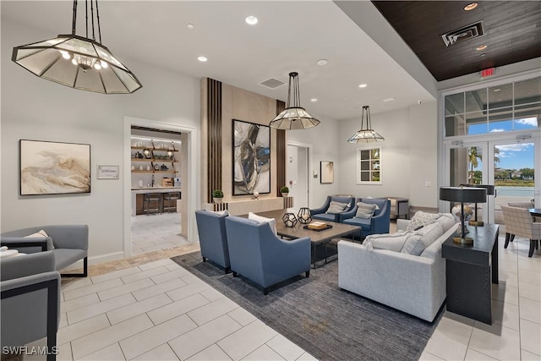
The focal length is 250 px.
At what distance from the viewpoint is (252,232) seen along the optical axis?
2.85 meters

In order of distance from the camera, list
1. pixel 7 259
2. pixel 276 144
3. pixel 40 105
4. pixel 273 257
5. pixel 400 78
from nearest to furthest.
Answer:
pixel 7 259 → pixel 273 257 → pixel 40 105 → pixel 400 78 → pixel 276 144

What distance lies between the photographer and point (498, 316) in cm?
249

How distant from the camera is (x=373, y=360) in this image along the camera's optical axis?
1.90 meters

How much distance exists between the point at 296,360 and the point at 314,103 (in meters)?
6.26

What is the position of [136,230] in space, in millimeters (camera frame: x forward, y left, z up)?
(6488, 3522, -1311)

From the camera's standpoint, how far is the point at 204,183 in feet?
17.1

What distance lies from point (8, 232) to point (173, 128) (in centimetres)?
283

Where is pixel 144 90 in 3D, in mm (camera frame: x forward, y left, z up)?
(4496, 2302, 1648)

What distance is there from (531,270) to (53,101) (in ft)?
24.4

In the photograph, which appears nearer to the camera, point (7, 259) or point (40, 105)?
point (7, 259)

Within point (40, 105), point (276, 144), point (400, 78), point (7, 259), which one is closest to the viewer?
point (7, 259)

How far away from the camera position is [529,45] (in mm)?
4789

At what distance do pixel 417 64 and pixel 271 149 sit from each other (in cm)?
377

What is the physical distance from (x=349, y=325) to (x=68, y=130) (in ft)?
15.0

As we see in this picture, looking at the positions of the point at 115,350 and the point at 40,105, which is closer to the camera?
the point at 115,350

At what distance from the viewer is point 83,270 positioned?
368 centimetres

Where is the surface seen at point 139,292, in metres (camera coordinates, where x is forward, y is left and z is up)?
(3.07, 1.64, -1.39)

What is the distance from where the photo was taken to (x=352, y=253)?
2.82 metres

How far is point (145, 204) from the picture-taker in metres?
9.15

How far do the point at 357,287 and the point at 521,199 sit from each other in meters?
5.51

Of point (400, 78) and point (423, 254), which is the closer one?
point (423, 254)

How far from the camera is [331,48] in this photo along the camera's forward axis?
12.7 ft
